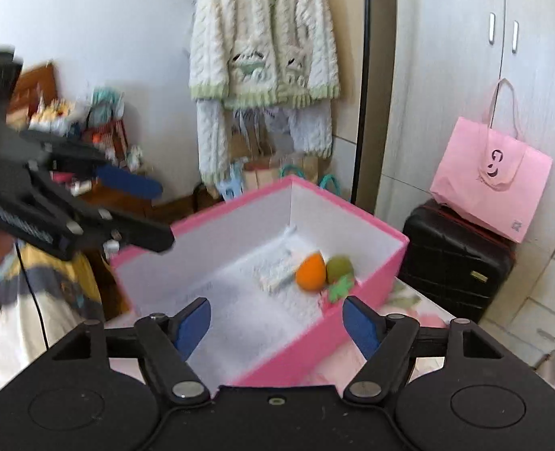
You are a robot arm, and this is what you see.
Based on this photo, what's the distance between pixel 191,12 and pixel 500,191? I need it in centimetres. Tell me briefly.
The distance separating pixel 191,12 and pixel 500,191 is roughly 151.7 cm.
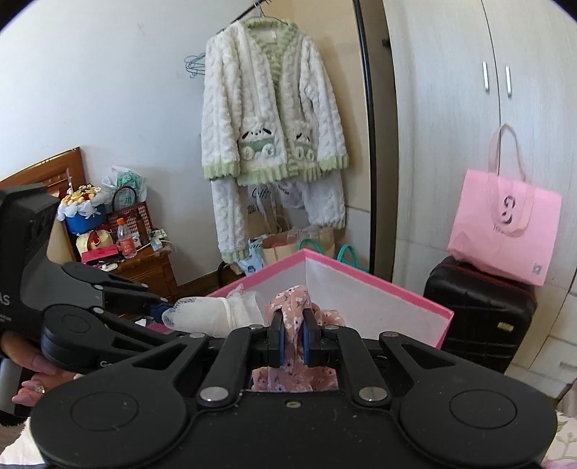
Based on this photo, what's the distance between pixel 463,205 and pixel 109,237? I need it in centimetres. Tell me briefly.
The distance separating pixel 463,205 and pixel 109,237 is roughly 136.2 cm.
